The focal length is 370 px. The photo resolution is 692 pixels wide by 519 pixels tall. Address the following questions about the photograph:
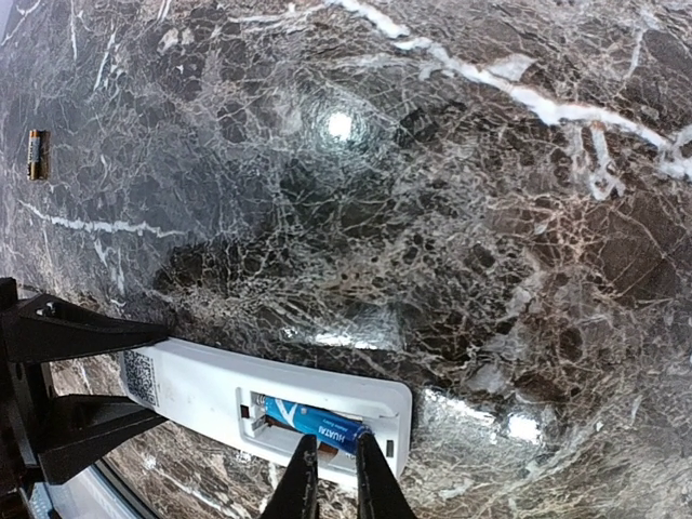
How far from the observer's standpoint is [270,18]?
0.402 feet

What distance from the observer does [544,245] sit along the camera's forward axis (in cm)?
9.5

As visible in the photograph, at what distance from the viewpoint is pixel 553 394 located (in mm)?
98

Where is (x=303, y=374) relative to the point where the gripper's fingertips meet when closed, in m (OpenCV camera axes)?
(-0.012, -0.012, 0.031)

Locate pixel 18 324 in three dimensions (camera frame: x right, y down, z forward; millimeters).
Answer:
(-125, 26, 107)

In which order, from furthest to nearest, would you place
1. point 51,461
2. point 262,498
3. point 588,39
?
point 262,498, point 51,461, point 588,39

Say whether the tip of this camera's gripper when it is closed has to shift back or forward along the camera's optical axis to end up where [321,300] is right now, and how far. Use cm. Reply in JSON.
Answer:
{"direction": "forward", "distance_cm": 3.7}

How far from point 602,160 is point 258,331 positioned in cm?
13.6

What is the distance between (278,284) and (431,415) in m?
0.073

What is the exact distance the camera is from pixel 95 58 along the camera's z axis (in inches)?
7.20

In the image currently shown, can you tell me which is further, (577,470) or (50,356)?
(50,356)

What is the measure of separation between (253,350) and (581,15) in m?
0.170

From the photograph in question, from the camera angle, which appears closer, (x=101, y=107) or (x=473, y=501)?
(x=473, y=501)

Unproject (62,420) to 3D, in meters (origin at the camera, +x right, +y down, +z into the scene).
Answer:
(-0.136, 0.080, 0.138)

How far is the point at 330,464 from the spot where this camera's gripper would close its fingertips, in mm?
27

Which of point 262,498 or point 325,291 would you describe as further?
point 262,498

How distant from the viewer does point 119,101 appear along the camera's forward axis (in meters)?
0.172

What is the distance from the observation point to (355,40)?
11.0cm

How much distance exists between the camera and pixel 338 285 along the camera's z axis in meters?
0.126

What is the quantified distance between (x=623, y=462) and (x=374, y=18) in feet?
0.570

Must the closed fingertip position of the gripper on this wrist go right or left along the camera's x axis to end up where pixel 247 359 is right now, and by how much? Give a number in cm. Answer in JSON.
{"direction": "left", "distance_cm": 3.5}

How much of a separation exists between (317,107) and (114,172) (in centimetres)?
13.4

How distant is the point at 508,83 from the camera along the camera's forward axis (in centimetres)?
9.2

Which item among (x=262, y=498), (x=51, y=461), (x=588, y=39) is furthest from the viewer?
(x=262, y=498)

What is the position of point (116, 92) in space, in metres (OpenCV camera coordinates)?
(-0.127, -0.097, 0.173)

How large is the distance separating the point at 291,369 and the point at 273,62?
11.5cm

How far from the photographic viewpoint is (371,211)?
117mm
